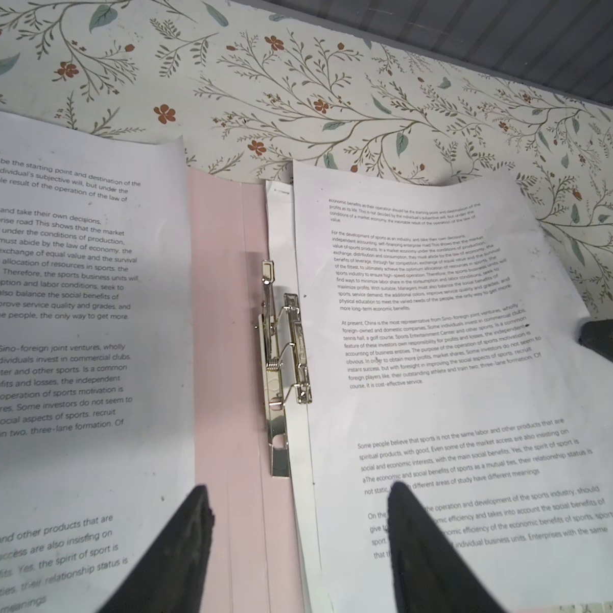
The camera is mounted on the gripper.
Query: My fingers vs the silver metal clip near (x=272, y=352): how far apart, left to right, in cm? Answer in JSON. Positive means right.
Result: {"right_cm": -1.5}
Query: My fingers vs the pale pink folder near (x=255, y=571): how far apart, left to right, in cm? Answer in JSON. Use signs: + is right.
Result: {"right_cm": -2.3}
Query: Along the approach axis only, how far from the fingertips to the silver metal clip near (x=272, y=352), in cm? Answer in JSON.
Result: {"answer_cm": 13.0}
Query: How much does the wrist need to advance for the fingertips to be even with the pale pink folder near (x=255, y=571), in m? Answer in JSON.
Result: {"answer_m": 0.049}
